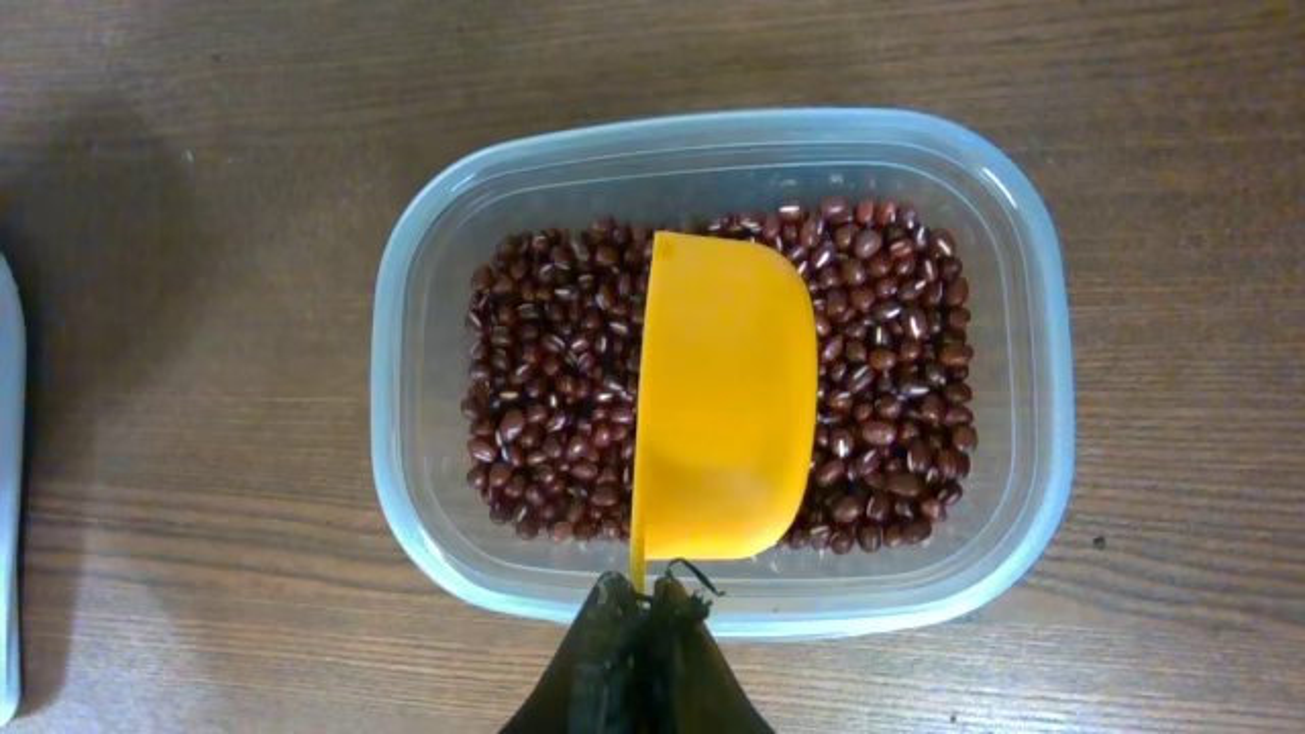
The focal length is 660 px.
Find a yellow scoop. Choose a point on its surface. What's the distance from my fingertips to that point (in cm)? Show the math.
Where the fingertips would meet: pixel (645, 609), depth ≈ 9.5 cm
Yellow scoop: pixel (726, 370), depth ≈ 10.7 cm
Forward = object depth − fingertip depth = 10.7 − 9.5 = 1.2 cm
Right of the fingertips ≈ 1.3 cm
Down from the fingertips ≈ -3.4 cm
Straight-line distance = √(forward² + right² + down²) = √(1.2² + 1.3² + (-3.4)²) = 3.8 cm
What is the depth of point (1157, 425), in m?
0.200
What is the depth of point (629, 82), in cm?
23.9
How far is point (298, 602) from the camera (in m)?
0.243
